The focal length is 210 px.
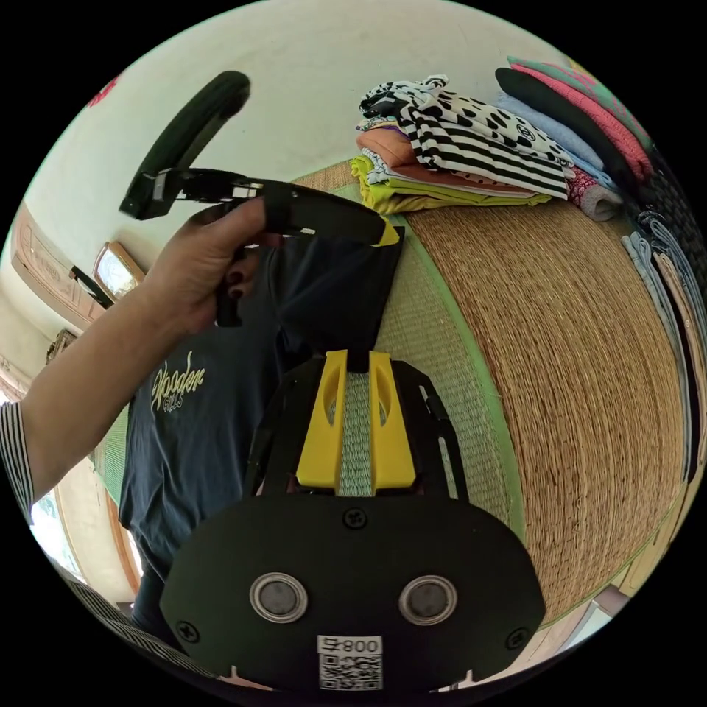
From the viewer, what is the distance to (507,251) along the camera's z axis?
0.624ft

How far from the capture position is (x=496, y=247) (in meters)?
0.195

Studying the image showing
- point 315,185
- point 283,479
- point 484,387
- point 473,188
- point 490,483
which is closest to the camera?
point 283,479

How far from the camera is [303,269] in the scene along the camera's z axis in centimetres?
25.2

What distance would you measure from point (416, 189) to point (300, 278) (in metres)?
0.196

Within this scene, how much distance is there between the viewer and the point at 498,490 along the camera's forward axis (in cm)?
11.3

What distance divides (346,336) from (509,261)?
0.208m

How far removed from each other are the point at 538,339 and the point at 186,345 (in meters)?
0.497

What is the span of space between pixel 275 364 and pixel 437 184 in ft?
1.007

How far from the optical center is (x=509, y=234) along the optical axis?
200mm

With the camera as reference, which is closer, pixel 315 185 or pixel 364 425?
pixel 364 425

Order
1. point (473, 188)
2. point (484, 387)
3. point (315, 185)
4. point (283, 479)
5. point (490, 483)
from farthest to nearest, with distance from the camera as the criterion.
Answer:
1. point (315, 185)
2. point (473, 188)
3. point (484, 387)
4. point (490, 483)
5. point (283, 479)

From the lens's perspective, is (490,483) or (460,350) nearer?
(490,483)

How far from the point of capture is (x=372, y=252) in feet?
0.748

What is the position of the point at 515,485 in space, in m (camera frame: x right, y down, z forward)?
(0.120, 0.096, 0.109)

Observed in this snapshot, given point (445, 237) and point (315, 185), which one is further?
point (315, 185)

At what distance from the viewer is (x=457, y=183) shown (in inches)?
7.70

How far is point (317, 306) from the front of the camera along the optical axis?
0.719 ft

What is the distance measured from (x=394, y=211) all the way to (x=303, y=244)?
0.145 meters

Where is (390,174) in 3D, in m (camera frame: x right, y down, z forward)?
(0.046, -0.239, 0.205)

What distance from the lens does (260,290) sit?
27.1 cm

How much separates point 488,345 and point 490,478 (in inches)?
4.32

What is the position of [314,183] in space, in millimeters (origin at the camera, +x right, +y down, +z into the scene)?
(-111, -462, 425)
